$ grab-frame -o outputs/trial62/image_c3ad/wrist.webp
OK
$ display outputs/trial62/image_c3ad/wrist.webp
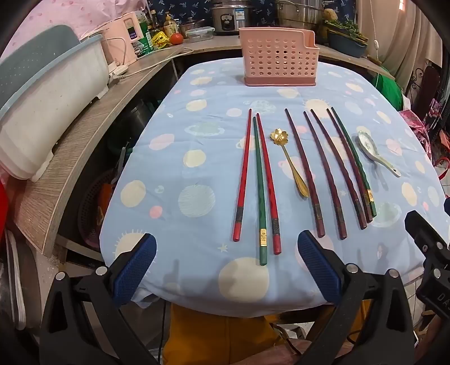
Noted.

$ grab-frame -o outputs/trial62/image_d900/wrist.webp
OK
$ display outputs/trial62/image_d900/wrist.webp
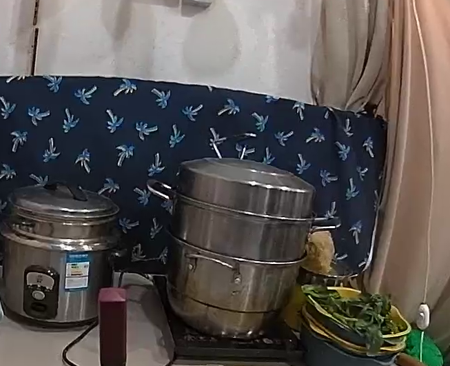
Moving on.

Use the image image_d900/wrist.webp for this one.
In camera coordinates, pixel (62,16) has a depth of 1044 mm.
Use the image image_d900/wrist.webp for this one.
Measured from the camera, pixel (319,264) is 949 mm away.
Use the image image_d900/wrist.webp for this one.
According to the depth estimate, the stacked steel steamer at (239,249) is 756 mm from the camera.
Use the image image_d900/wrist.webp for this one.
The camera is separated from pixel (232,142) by 1110 mm.
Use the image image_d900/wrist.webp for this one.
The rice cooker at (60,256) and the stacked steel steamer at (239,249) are 333 mm apart.
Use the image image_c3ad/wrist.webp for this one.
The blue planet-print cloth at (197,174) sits 238 mm from the camera.
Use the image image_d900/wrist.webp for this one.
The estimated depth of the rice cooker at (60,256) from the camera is 738 mm.
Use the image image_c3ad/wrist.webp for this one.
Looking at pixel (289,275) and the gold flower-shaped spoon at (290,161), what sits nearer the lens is pixel (289,275).
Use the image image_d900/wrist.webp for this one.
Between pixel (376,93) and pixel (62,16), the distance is 903 mm.
